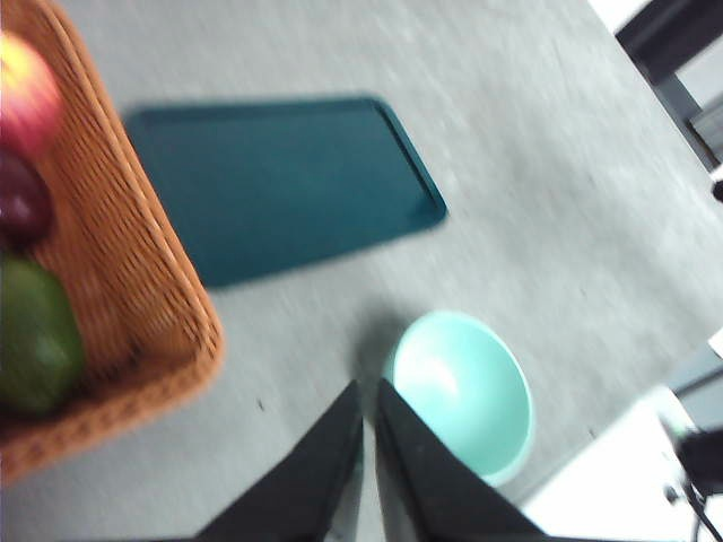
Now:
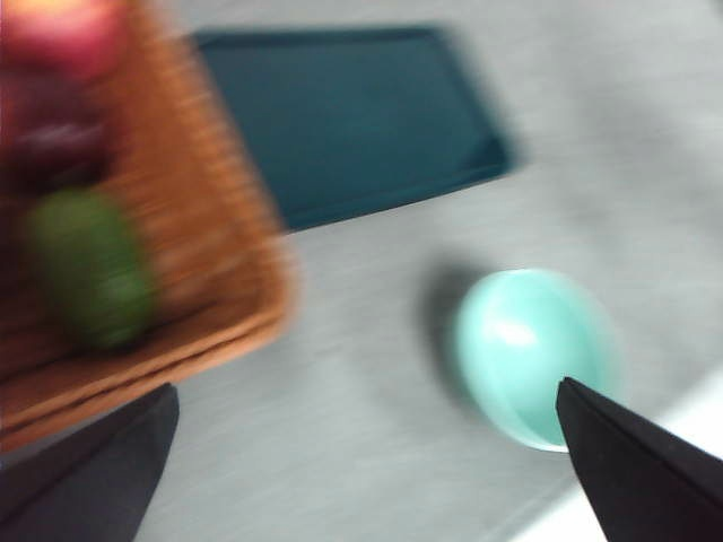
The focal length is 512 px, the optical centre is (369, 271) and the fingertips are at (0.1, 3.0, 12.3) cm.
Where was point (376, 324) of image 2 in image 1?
[311, 374]
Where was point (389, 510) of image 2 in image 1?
out of view
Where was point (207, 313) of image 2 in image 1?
[134, 372]
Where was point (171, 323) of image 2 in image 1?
[96, 383]
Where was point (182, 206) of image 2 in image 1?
[115, 269]
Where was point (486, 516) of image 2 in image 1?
out of view
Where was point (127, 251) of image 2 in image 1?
[62, 314]
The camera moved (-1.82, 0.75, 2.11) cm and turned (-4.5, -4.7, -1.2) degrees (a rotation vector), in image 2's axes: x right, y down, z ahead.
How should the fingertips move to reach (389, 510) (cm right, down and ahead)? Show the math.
Match in image 1: out of view, so can't triangulate
Depth ≈ 31.8 cm
Right of the camera = (x − centre x) × depth ÷ focal length = (389 − 369) × 31.8 ÷ 512 = 1.2 cm
Down from the camera = (y − centre y) × depth ÷ focal length = (510 − 271) × 31.8 ÷ 512 = 14.8 cm
From the fingertips = (right, down, depth) − fingertips = (1.2, 14.8, 31.8) − (0.1, 3.0, 12.3) = (1.1, 11.8, 19.5) cm
Would the fingertips close on that exact spot? no
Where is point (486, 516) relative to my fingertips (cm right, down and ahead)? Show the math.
Match in image 1: out of view, so can't triangulate
Depth ≈ 34.4 cm
Right of the camera = (x − centre x) × depth ÷ focal length = (486 − 369) × 34.4 ÷ 512 = 7.9 cm
Down from the camera = (y − centre y) × depth ÷ focal length = (516 − 271) × 34.4 ÷ 512 = 16.5 cm
From the fingertips = (right, down, depth) − fingertips = (7.9, 16.5, 34.4) − (0.1, 3.0, 12.3) = (7.8, 13.5, 22.1) cm
Would the fingertips close on that exact spot? no
